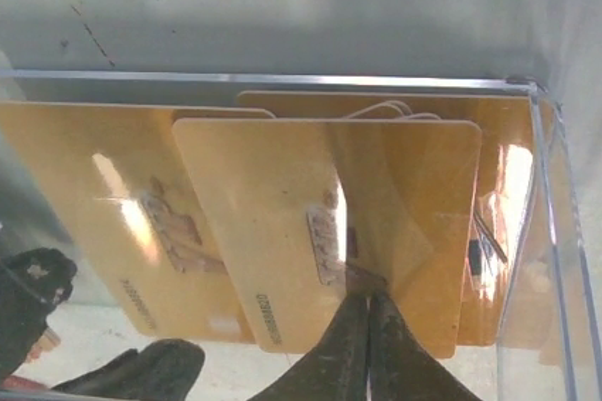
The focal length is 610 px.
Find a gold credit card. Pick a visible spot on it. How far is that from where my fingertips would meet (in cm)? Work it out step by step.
Where the fingertips would meet: pixel (369, 306), depth ≈ 14.9 cm
Gold credit card: pixel (334, 197), depth ≈ 12.1 cm
Forward = object depth − fingertip depth = 12.1 − 14.9 = -2.8 cm
Right of the fingertips ≈ -0.7 cm
Down from the fingertips ≈ -2.5 cm
Straight-line distance = √(forward² + right² + down²) = √((-2.8)² + (-0.7)² + (-2.5)²) = 3.8 cm
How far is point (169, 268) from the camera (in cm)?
14.4
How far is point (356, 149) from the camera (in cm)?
11.2
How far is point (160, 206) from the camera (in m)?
0.13
